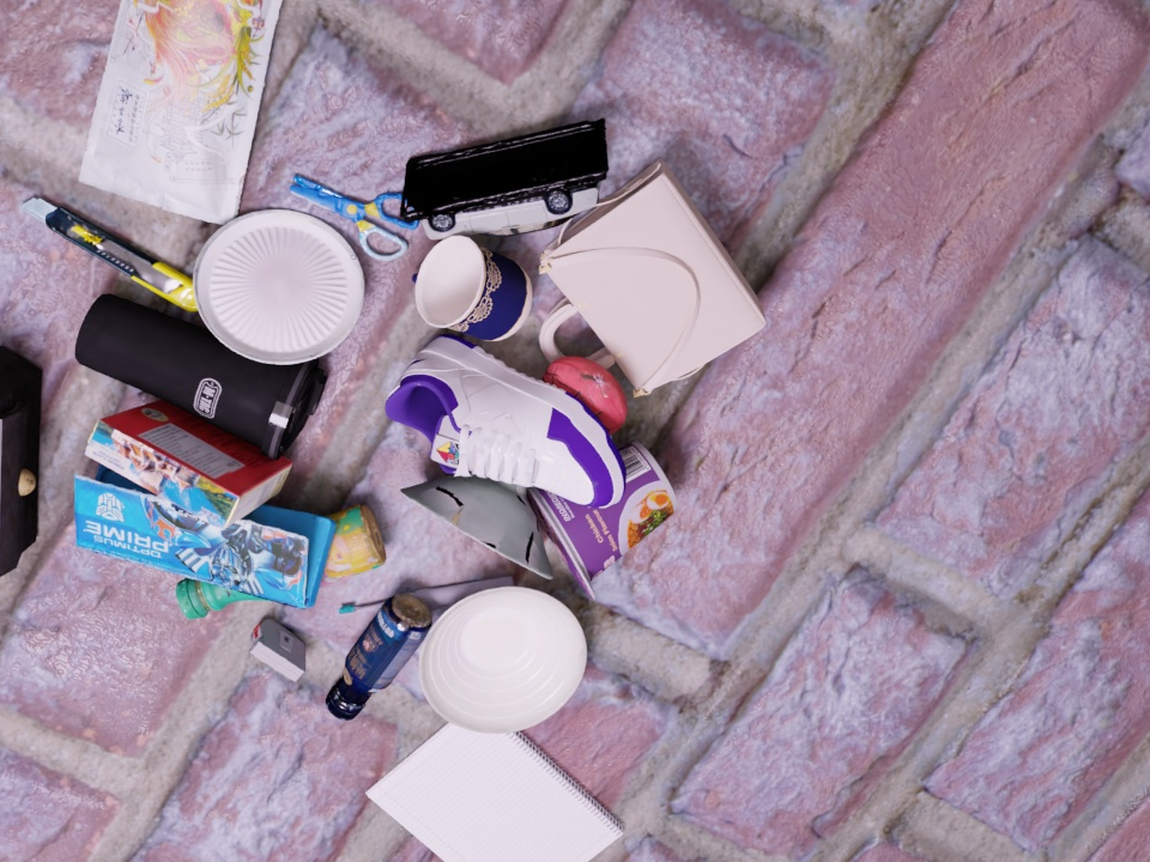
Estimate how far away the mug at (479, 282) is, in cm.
104.2
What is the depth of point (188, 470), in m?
1.004
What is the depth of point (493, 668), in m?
1.131
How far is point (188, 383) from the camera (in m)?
0.988
